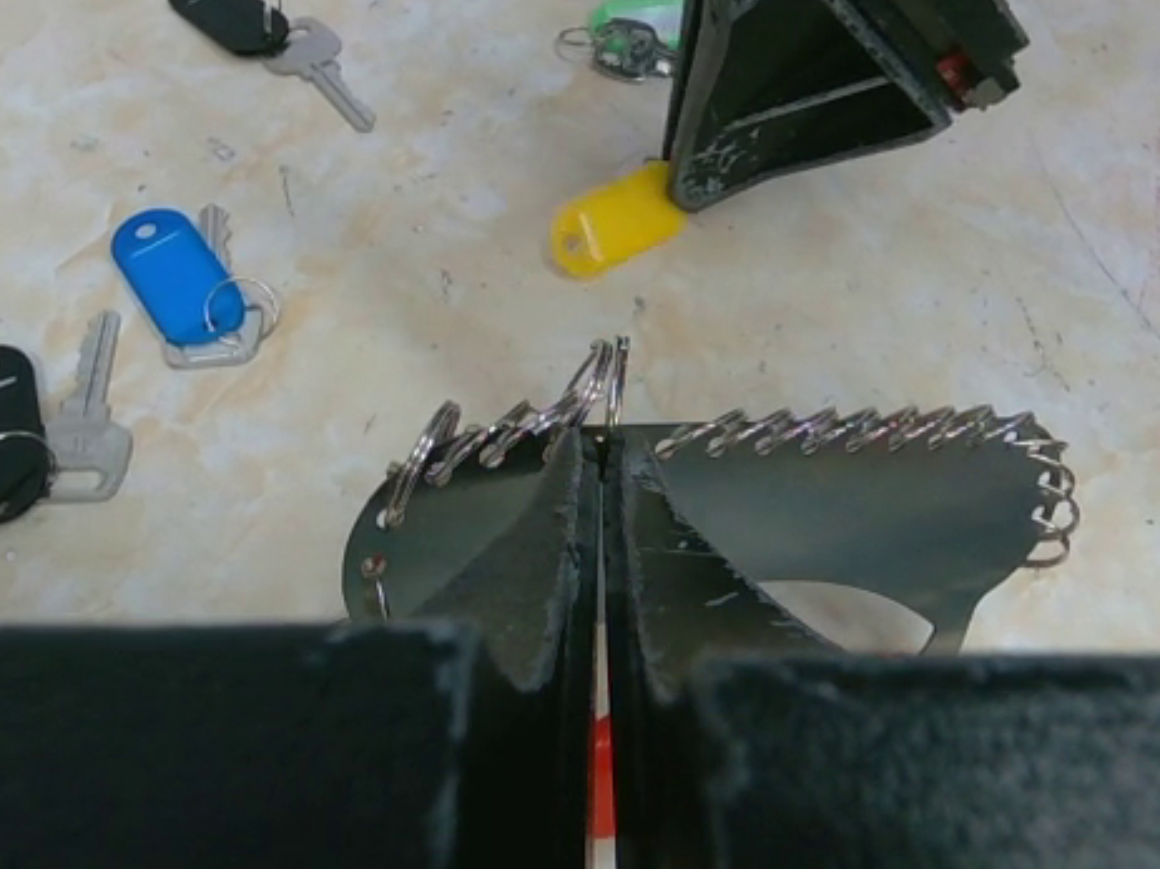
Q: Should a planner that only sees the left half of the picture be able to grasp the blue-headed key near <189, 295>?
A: yes
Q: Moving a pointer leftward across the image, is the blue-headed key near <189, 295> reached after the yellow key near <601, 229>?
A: yes
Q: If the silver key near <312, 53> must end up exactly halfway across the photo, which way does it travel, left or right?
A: right
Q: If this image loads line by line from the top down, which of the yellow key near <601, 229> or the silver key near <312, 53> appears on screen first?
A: the silver key
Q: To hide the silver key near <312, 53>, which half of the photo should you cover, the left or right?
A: left
